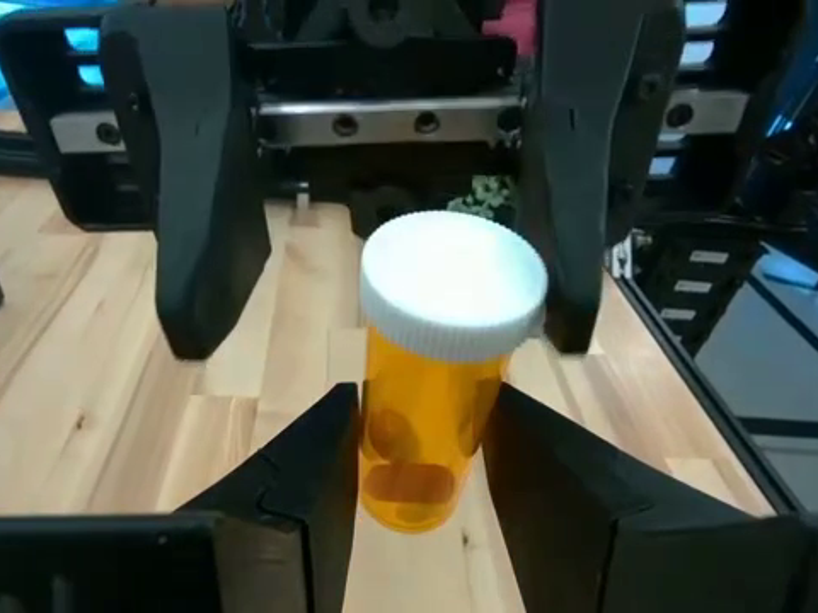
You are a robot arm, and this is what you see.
> Before I do anything, I need to know how wide the ribbed white cap is. (Unit: millimetres) Tell me briefly.
Close to 25 mm.
> Estimate depth: the ribbed white cap. (Unit: millimetres) Tell me briefly.
Estimated at 77 mm.
